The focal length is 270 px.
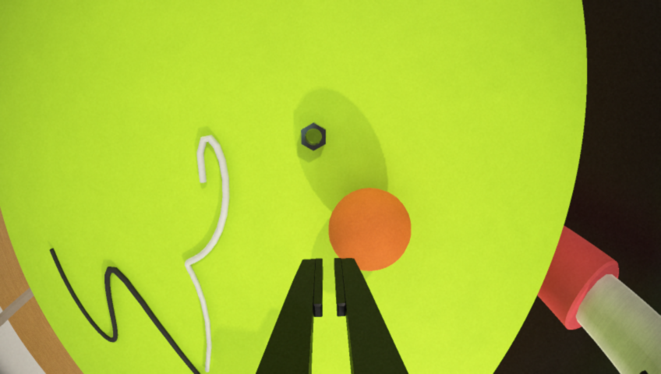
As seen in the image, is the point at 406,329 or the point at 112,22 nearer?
the point at 112,22

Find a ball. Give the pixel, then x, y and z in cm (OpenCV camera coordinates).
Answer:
[370,228], at (1.8, 1.8, 11.7)

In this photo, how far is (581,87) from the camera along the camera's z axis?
13.1 centimetres

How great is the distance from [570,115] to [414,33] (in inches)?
5.27

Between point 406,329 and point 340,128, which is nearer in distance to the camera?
point 340,128

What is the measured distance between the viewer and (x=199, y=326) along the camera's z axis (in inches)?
7.44

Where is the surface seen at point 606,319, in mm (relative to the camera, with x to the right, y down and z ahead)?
(250, 119, 131)

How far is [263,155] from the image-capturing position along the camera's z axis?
0.484 ft

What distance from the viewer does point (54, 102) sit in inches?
5.15

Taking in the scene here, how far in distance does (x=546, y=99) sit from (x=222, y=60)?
0.206 metres

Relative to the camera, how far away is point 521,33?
124 millimetres

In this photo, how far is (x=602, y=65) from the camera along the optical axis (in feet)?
0.773

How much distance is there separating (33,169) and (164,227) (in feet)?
0.581

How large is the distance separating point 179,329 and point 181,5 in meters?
0.250

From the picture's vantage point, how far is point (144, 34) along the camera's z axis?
0.123 m

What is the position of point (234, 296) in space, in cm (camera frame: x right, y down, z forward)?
(-7.0, 7.9, 17.7)

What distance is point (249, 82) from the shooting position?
5.34 inches

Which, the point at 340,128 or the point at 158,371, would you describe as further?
the point at 158,371

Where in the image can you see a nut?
(309,143)
